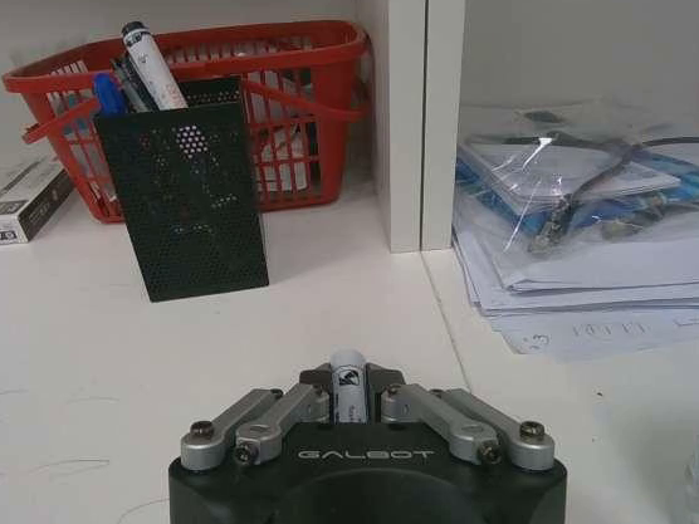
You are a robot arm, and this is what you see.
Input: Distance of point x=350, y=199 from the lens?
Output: 39.3 centimeters
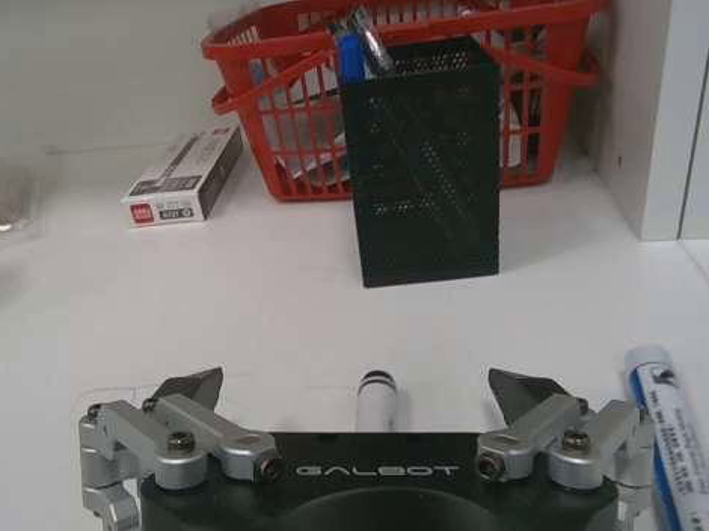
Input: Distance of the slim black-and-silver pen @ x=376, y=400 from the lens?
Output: 22.9 centimeters
